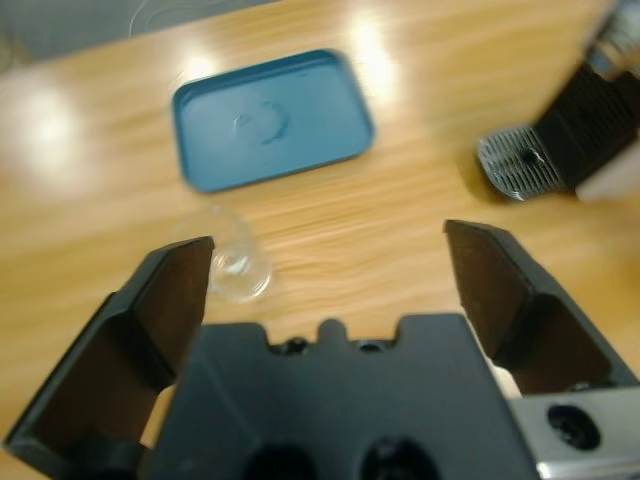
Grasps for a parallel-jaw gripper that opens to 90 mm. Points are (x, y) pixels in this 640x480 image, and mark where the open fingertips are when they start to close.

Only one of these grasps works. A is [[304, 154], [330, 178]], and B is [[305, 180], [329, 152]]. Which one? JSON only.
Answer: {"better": "A", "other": "slips"}

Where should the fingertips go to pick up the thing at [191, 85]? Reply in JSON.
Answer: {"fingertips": [[261, 166], [267, 193]]}

